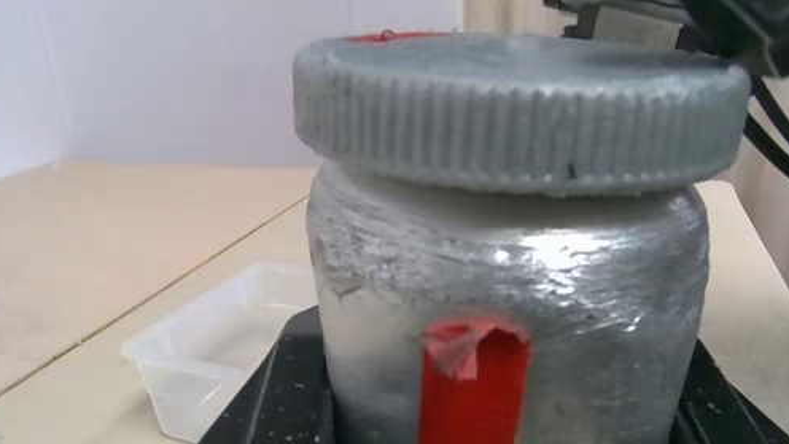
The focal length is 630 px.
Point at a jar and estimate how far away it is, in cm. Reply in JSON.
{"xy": [501, 186], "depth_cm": 5.3}
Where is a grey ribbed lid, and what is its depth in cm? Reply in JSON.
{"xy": [643, 128], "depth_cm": 5.3}
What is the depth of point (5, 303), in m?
0.372
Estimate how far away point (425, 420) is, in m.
0.059
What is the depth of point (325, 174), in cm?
6.4
